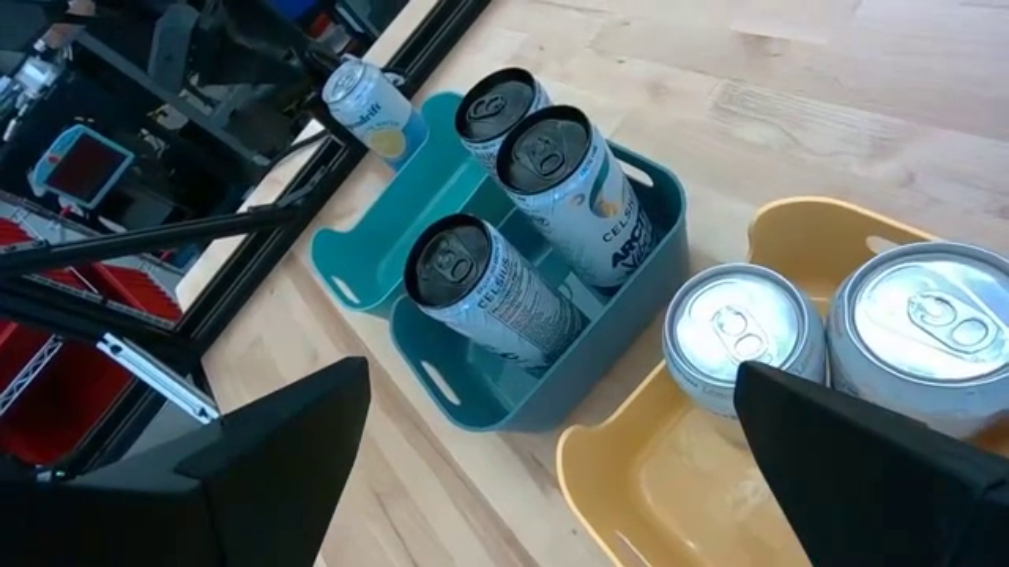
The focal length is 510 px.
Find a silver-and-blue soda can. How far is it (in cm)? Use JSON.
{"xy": [372, 109], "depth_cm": 50.2}
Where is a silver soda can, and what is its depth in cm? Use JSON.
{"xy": [478, 289], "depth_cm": 24.7}
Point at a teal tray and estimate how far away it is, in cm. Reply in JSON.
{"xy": [439, 186], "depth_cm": 52.8}
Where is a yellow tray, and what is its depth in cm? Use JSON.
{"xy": [667, 493], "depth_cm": 30.5}
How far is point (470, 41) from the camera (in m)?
0.646
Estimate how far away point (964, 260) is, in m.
0.180
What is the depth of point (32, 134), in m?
2.209
